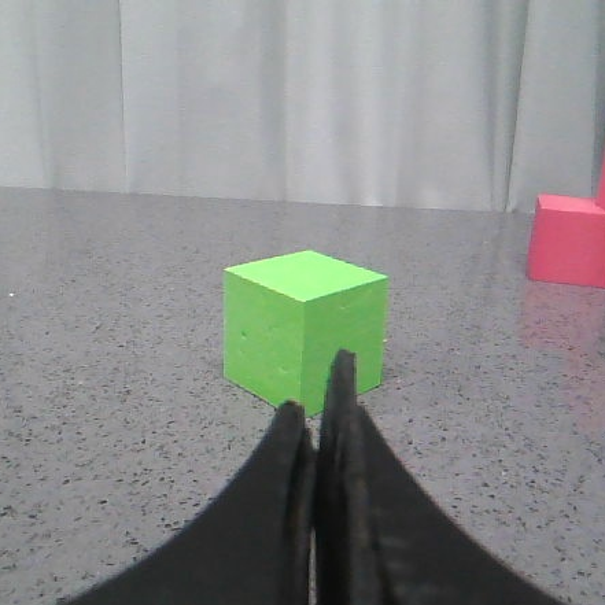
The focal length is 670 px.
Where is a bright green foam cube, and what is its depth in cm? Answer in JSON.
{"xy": [298, 307], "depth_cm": 30.4}
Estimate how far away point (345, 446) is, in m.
0.100
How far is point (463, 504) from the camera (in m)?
0.269
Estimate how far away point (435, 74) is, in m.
0.747
